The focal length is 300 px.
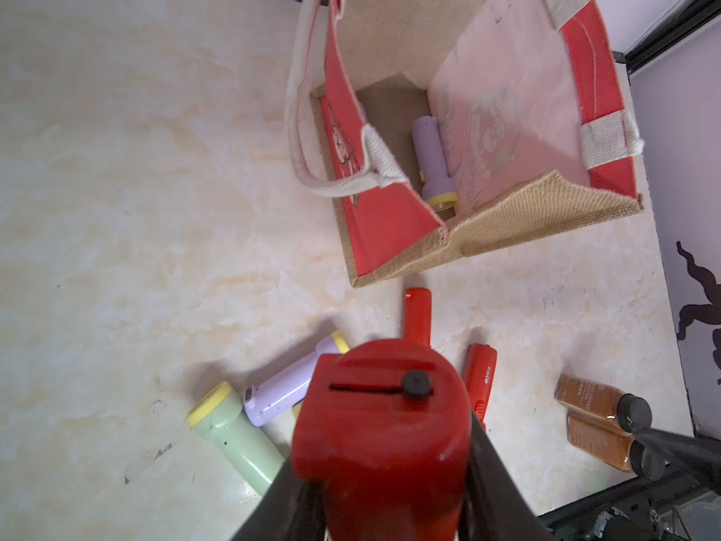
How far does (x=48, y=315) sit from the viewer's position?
1.067 feet

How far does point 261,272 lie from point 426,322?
0.688 feet

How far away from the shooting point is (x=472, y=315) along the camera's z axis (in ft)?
1.41

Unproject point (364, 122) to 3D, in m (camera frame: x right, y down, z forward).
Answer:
(0.003, -0.078, 0.167)

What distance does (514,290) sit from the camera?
45.1 centimetres

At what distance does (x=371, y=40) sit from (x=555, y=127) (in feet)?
0.67

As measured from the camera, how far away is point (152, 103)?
1.185 ft

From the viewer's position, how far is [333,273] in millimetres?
391

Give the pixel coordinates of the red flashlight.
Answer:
(381, 422)

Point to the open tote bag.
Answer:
(488, 224)

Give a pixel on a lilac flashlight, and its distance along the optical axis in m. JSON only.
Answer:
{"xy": [432, 155], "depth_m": 0.403}

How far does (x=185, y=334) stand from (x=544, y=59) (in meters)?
0.46

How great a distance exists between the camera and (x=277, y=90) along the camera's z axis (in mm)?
395

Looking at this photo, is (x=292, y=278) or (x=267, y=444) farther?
(x=292, y=278)

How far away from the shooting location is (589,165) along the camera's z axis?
0.24 meters

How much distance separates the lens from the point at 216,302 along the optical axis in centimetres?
35.9

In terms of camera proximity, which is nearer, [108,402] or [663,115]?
[108,402]

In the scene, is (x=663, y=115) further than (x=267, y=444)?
Yes

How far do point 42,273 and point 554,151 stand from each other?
1.688 feet

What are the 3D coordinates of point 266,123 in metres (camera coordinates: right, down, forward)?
(-0.116, -0.175, 0.388)
